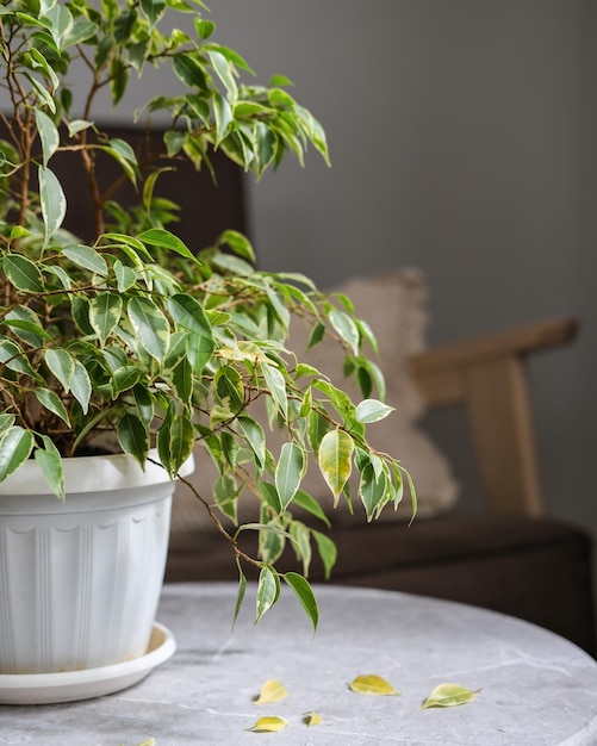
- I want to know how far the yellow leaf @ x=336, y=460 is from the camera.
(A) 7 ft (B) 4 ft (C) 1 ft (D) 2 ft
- B
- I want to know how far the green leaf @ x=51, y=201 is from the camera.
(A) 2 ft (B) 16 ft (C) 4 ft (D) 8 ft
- C
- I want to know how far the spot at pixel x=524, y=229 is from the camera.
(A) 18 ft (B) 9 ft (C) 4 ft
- B
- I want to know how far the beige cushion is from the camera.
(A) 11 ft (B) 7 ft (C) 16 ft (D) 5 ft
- B
